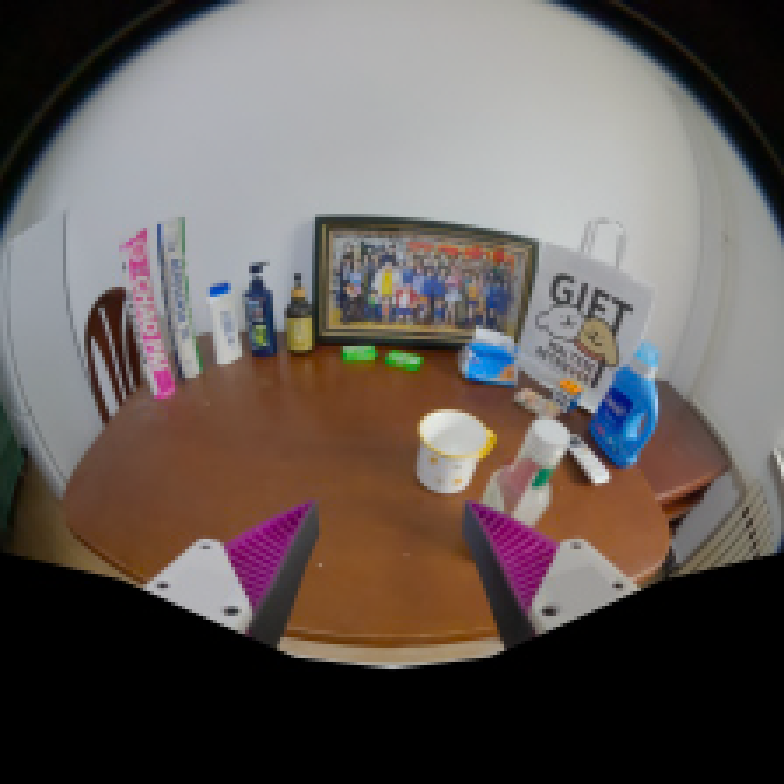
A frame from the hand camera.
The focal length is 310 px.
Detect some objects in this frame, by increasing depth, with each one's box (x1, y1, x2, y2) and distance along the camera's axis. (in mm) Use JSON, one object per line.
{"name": "clear bottle with white cap", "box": [483, 420, 570, 525], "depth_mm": 262}
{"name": "blue detergent bottle", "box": [588, 343, 658, 469], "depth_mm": 461}
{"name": "white remote control", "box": [570, 434, 609, 486], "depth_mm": 461}
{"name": "white mug", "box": [416, 410, 497, 494], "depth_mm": 463}
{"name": "white gift bag", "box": [518, 217, 654, 413], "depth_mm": 573}
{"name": "white bottle with blue cap", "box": [206, 284, 242, 364], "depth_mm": 611}
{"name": "dark blue pump bottle", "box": [245, 262, 276, 357], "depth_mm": 680}
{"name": "brown glass bottle", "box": [284, 273, 312, 354], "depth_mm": 688}
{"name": "blue tissue pack", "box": [458, 343, 518, 388], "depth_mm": 692}
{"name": "small green box", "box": [385, 350, 424, 371], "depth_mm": 723}
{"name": "small green box", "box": [343, 346, 378, 364], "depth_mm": 727}
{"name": "framed group photo", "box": [312, 217, 539, 346], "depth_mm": 754}

